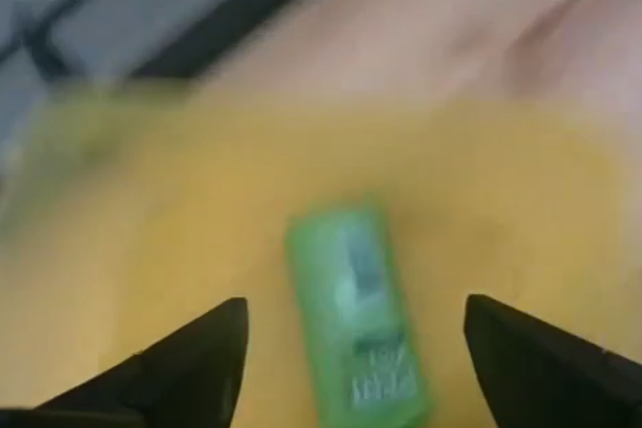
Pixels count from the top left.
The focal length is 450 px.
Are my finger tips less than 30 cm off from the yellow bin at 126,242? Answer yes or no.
Yes
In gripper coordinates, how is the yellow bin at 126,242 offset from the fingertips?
Left 10.2 cm, then down 2.0 cm, then forward 9.7 cm
